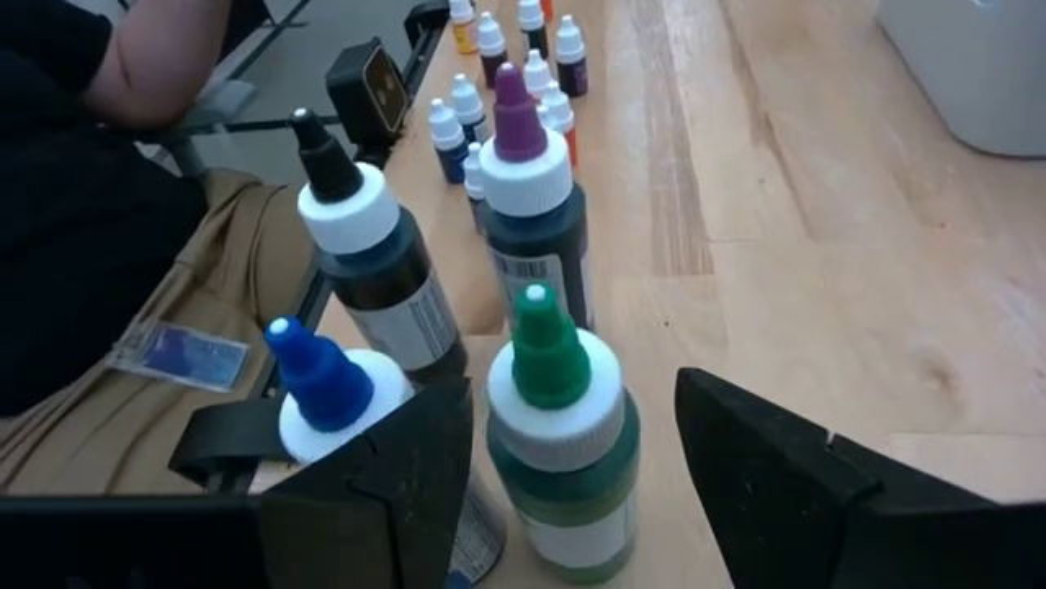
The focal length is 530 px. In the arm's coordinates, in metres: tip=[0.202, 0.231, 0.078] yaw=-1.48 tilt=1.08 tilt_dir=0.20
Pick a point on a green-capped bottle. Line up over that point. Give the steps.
Green-capped bottle: pixel (561, 434)
Going straight down, the gripper lands at: (576, 387)
Error right in the picture ≈ -0.004 m
Error up in the picture ≈ -0.010 m
Picture right, in the arm's axes = (cos(yaw), sin(yaw)) = (cos(-1.48), sin(-1.48)) = (0.091, -0.996)
Picture up, in the arm's axes = (-sin(yaw), cos(yaw)) = (0.996, 0.091)
Move = error right · picture right + error up · picture up = -0.004 · (0.091, -0.996) + (-0.010) · (0.996, 0.091) = (-0.010, 0.003) m
New position = tip + move = (0.202, 0.231) + (-0.010, 0.003) = (0.192, 0.234) m
Distance to move = √((-0.010)² + 0.003²) = 0.010 m
Lined up already (within 0.02 m)? 0.010 < 0.02, so yes
